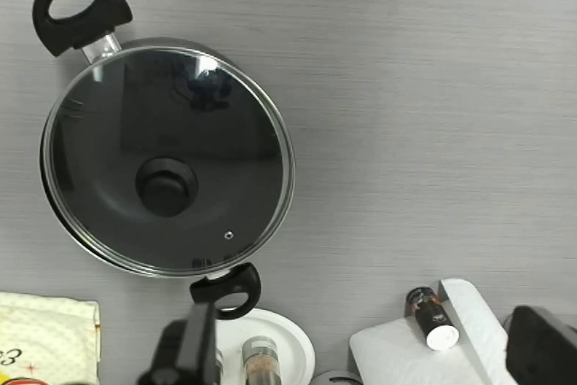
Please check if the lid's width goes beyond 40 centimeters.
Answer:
no
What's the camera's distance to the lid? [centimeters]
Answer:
55.9
